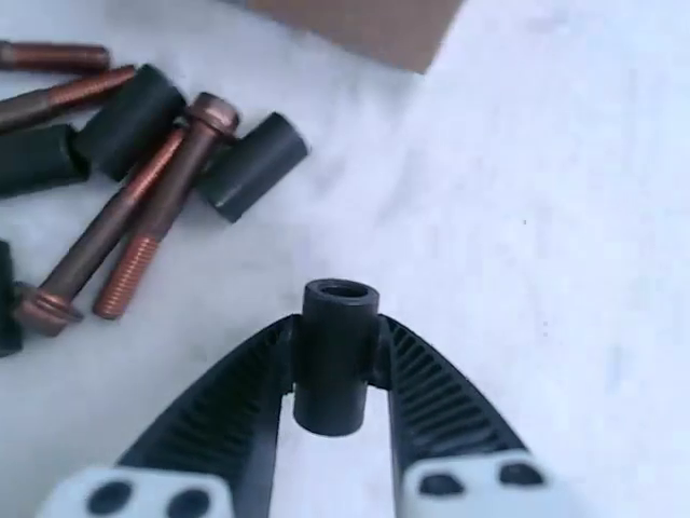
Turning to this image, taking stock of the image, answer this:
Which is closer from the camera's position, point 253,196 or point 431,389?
point 431,389

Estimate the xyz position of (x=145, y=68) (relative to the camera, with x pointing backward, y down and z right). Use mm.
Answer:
(-151, -59, -66)

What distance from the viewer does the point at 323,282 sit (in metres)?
0.129

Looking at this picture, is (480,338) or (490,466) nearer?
(490,466)

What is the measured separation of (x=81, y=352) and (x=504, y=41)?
0.595 ft

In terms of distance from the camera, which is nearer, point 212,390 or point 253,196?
point 212,390

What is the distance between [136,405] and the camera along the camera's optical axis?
15.3 cm

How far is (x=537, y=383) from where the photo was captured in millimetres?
162

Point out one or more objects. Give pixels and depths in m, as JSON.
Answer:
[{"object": "short black cylindrical sleeve", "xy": [336, 357], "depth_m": 0.117}]

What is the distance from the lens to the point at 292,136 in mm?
151

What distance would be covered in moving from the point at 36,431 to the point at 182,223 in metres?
0.077

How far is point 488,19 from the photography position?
18.2 centimetres

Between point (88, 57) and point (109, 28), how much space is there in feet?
0.063

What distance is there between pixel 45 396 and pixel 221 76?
4.72 inches

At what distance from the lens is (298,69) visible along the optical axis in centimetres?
17.5

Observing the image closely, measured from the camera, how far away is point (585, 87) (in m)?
0.180

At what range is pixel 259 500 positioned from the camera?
0.088 m

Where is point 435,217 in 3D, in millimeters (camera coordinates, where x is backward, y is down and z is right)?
(-169, -15, 27)
